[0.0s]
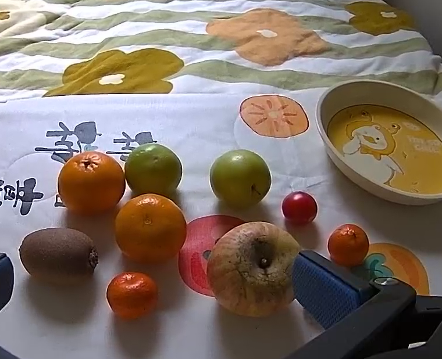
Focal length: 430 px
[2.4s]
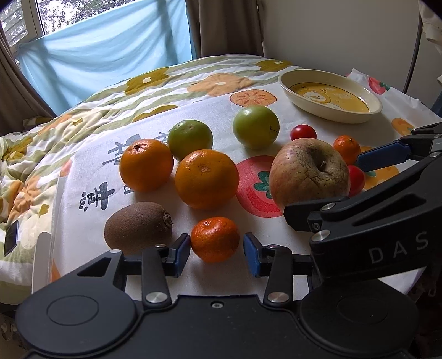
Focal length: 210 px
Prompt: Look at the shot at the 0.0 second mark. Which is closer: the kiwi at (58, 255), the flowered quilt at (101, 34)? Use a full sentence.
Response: Comparing how far the kiwi at (58, 255) and the flowered quilt at (101, 34) are from the camera, the nearer is the kiwi.

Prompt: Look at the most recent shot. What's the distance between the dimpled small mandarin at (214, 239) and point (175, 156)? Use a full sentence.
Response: Going straight from the dimpled small mandarin at (214, 239) to point (175, 156) covers 4.6 in.

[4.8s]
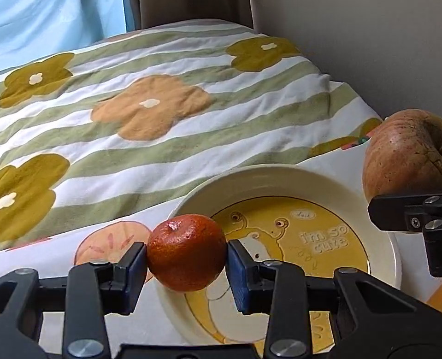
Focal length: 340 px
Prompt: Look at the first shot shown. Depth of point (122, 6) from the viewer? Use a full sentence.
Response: From where the picture was taken, point (122, 6) is about 42.2 in away.

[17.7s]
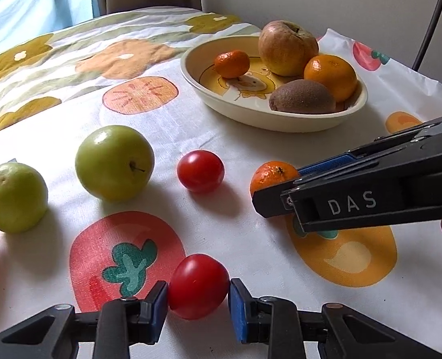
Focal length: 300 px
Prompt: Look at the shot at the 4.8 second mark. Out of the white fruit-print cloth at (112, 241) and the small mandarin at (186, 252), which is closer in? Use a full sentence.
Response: Comparing how far the white fruit-print cloth at (112, 241) and the small mandarin at (186, 252) are from the camera, the nearer is the small mandarin.

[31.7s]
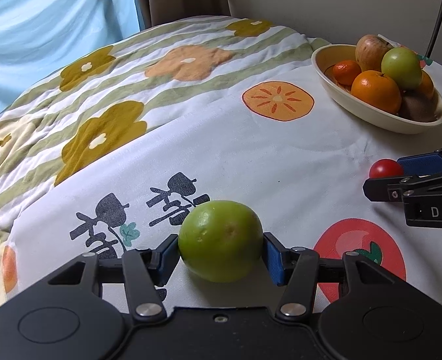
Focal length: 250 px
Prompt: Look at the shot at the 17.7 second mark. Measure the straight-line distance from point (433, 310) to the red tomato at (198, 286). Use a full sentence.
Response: The straight-line distance between point (433, 310) and the red tomato at (198, 286) is 6.6 in.

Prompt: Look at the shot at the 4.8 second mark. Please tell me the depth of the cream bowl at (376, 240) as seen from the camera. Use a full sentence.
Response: In camera coordinates, the cream bowl at (376, 240) has a depth of 10.7 in.

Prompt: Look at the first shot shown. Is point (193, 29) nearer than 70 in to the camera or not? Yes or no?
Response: Yes.

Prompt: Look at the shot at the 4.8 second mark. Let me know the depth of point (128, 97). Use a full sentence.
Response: Along the camera's viewing axis, point (128, 97) is 32.8 in out.

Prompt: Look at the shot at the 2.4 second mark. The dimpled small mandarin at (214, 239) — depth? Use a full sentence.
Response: The dimpled small mandarin at (214, 239) sits 5.6 in from the camera.

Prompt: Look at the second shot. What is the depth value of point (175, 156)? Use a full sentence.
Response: Looking through the camera, point (175, 156) is about 8.8 in away.

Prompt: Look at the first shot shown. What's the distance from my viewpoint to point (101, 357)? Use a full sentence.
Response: From the lens, point (101, 357) is about 11.4 in away.

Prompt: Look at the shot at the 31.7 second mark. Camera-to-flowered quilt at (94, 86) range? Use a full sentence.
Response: Along the camera's viewing axis, the flowered quilt at (94, 86) is 28.0 in out.

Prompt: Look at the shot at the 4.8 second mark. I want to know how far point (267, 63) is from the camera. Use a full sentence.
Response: In camera coordinates, point (267, 63) has a depth of 35.5 in.

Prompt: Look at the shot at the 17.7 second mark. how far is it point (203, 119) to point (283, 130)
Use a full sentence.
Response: Between point (203, 119) and point (283, 130), the distance is 3.0 in.

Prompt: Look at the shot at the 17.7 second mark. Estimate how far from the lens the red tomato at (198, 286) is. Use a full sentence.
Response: The red tomato at (198, 286) appears at a camera distance of 5.2 in.

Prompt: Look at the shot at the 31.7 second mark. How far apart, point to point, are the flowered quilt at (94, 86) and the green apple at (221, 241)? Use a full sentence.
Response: The segment joining the flowered quilt at (94, 86) and the green apple at (221, 241) has a length of 31.9 in.

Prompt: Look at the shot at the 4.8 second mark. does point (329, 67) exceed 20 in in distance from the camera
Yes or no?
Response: Yes.

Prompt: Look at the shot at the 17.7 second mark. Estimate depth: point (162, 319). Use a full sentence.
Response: The depth at point (162, 319) is 4.5 in.

